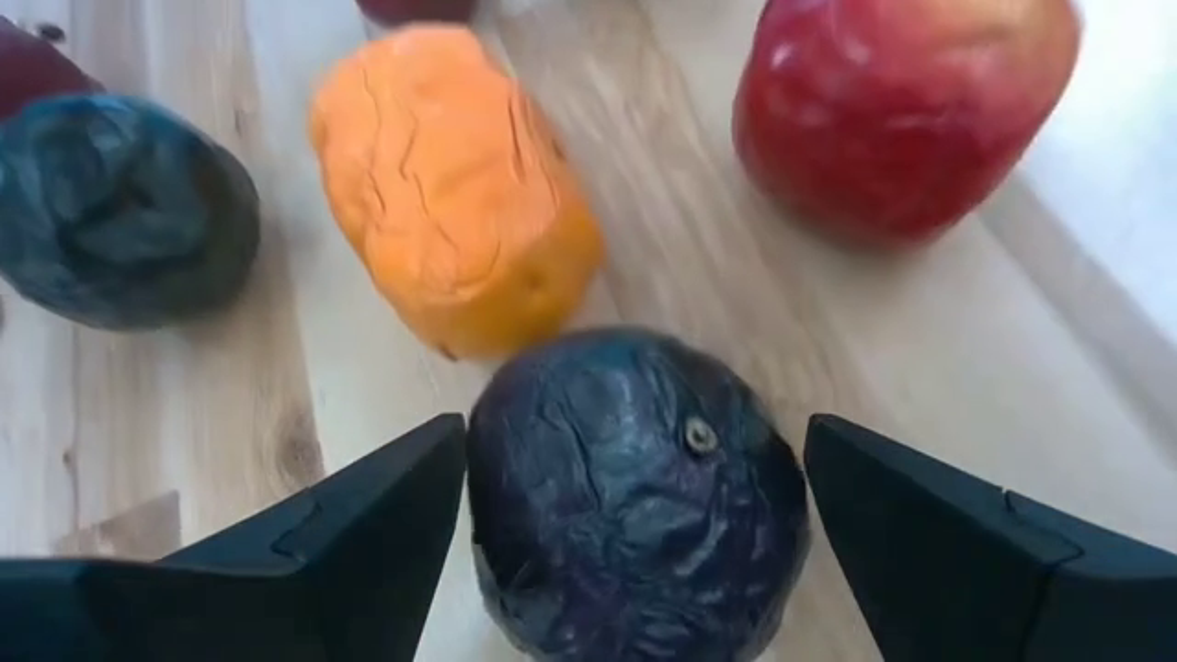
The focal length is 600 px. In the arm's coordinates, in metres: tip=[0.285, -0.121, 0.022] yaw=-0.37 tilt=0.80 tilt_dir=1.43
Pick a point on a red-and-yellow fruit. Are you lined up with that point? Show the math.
Red-and-yellow fruit: at (892, 100)
Spot straight below the gripper: (647, 441)
Error right in the image ≈ 0.048 m
Error up in the image ≈ 0.051 m
Image right, in the arm's axes = (cos(yaw), sin(yaw)) = (cos(-0.37), sin(-0.37)) = (0.932, -0.362)
Image up, in the arm's axes = (-sin(yaw), cos(yaw)) = (0.362, 0.932)
Move = error right × image right + error up × image up = 0.048 × (0.932, -0.362) + 0.051 × (0.362, 0.932) = (0.063, 0.030) m
Target = tip + move = (0.285, -0.121) + (0.063, 0.030) = (0.348, -0.091) m
Distance to move = √(0.063² + 0.030²) = 0.070 m
Lined up (within 0.02 m)? 0.070 ≥ 0.02, so no
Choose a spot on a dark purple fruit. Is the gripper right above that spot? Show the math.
Dark purple fruit: at (635, 536)
Spot straight below the gripper: (647, 441)
Error right in the image ≈ 0.000 m
Error up in the image ≈ -0.018 m
Image right, in the arm's axes = (cos(yaw), sin(yaw)) = (cos(-0.37), sin(-0.37)) = (0.932, -0.362)
Image up, in the arm's axes = (-sin(yaw), cos(yaw)) = (0.362, 0.932)
Move = error right × image right + error up × image up = 0.000 × (0.932, -0.362) + (-0.018) × (0.362, 0.932) = (-0.007, -0.017) m
Target = tip + move = (0.285, -0.121) + (-0.007, -0.017) = (0.278, -0.138) m
Distance to move = √((-0.007)² + (-0.017)²) = 0.018 m
Lined up (within 0.02 m)? 0.018 < 0.02, so yes
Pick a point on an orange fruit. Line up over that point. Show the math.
Orange fruit: at (451, 184)
Spot straight below the gripper: (647, 441)
Error right in the image ≈ -0.035 m
Error up in the image ≈ 0.050 m
Image right, in the arm's axes = (cos(yaw), sin(yaw)) = (cos(-0.37), sin(-0.37)) = (0.932, -0.362)
Image up, in the arm's axes = (-sin(yaw), cos(yaw)) = (0.362, 0.932)
Move = error right × image right + error up × image up = -0.035 × (0.932, -0.362) + 0.050 × (0.362, 0.932) = (-0.015, 0.059) m
Target = tip + move = (0.285, -0.121) + (-0.015, 0.059) = (0.270, -0.062) m
Distance to move = √((-0.015)² + 0.059²) = 0.061 m
Lined up to begin with (within 0.02 m)? 0.061 ≥ 0.02, so no
